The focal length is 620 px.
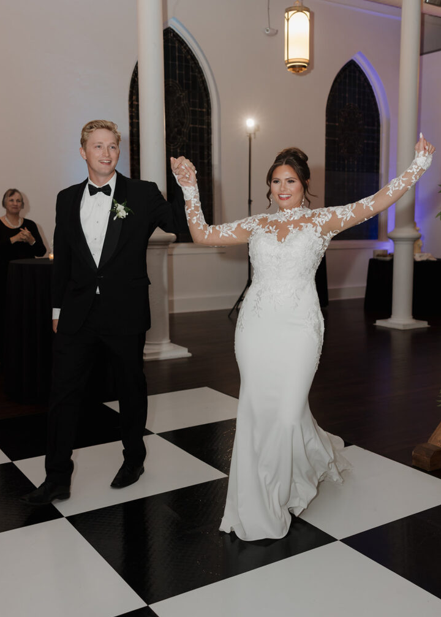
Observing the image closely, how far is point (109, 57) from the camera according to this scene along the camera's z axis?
8164 millimetres

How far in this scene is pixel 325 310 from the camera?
9.06 metres

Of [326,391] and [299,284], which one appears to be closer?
[299,284]

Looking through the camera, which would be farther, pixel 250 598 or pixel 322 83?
pixel 322 83

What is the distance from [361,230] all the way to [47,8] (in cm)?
614

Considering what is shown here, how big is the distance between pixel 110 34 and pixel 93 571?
7523 millimetres

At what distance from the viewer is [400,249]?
24.4ft

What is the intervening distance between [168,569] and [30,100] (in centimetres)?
683

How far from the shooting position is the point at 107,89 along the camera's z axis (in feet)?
26.9

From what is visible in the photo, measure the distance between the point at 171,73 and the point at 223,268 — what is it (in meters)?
2.91

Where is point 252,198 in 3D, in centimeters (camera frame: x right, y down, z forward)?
(49, -168, 955)

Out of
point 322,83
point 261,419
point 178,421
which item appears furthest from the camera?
point 322,83

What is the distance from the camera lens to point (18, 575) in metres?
2.19

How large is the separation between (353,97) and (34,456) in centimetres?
911

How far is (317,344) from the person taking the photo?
2.54m

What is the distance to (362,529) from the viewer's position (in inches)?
98.3

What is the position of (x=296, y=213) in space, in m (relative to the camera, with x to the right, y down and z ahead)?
(0.32, -0.40, 2.60)

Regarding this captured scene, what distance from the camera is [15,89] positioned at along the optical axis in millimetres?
7585

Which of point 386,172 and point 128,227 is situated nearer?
point 128,227

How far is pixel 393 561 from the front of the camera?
2.25 m

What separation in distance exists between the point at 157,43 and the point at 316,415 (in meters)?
3.69

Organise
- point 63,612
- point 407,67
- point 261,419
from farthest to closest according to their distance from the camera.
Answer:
point 407,67 → point 261,419 → point 63,612

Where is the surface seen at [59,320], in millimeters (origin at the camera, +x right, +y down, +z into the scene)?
(-709, 51, 2741)
